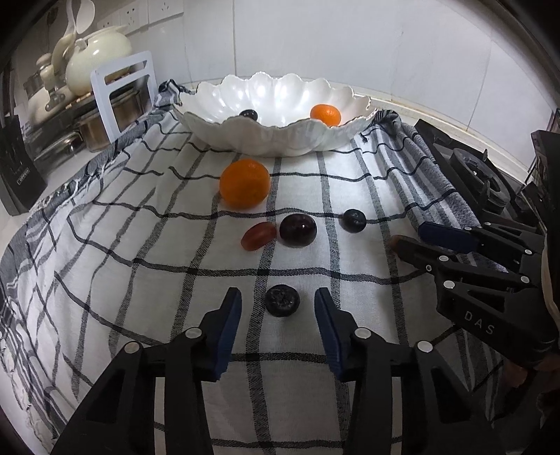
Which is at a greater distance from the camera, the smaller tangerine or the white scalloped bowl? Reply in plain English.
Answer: The farther one is the smaller tangerine.
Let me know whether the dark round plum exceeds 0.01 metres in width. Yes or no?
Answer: Yes
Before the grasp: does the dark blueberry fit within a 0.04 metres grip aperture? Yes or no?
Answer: Yes
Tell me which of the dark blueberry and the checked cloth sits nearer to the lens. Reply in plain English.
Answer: the dark blueberry
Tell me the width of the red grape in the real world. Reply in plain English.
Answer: 0.017 metres wide.
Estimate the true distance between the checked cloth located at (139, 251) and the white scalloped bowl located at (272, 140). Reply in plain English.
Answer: Estimated: 0.161 metres.
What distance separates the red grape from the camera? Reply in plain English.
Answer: 0.163 metres, roughly.
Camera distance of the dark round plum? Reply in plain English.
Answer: I'd say 0.159 metres.
